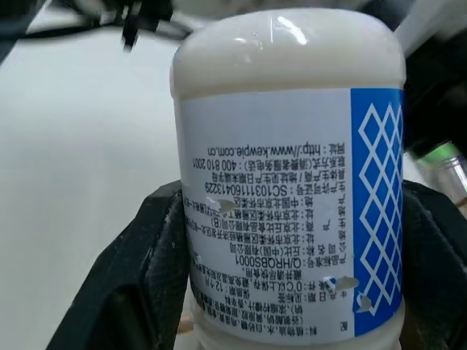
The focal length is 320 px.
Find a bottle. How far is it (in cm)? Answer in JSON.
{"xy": [287, 95], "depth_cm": 6.0}
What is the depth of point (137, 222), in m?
0.070
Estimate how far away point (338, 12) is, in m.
0.064
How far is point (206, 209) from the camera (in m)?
0.068
